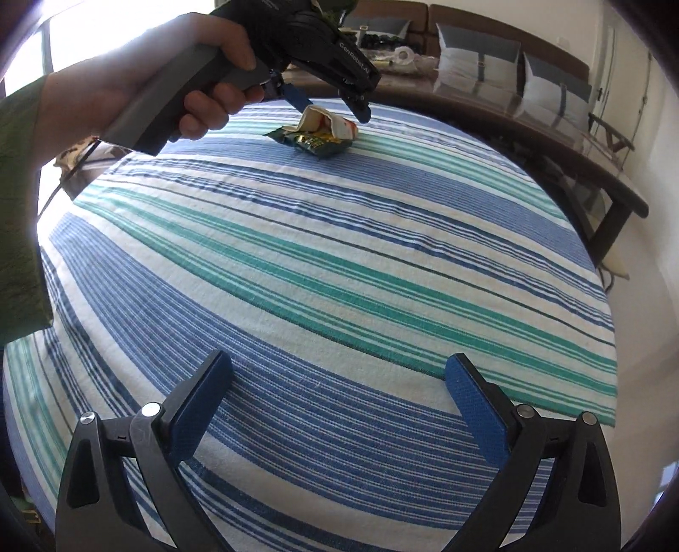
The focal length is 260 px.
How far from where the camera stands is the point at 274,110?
0.359 metres

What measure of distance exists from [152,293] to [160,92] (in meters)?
0.125

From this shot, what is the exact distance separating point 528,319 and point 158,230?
0.888ft

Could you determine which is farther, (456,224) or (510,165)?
(510,165)

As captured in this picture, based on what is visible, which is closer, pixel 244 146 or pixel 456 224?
pixel 456 224

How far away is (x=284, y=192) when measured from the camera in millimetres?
196

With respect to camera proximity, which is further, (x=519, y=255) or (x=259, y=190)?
(x=259, y=190)

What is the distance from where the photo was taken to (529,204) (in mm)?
202

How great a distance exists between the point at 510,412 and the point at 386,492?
57mm

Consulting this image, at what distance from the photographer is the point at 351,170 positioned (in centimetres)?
21.8

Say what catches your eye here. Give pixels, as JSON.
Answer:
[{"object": "green sleeve", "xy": [21, 204]}]

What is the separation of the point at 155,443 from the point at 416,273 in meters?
0.146

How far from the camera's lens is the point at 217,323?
0.125 metres

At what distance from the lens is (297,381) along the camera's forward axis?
109 mm

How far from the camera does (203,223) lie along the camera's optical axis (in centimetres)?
17.6

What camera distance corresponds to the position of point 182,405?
0.068m

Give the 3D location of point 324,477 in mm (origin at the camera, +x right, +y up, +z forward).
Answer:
(-5, -78, 82)

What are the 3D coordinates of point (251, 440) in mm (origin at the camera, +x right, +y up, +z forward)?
(-36, -67, 91)
